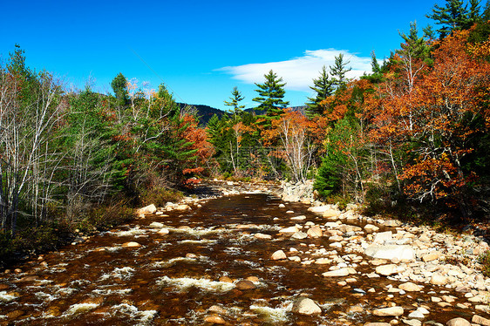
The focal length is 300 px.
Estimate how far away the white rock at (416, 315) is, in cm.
531.4
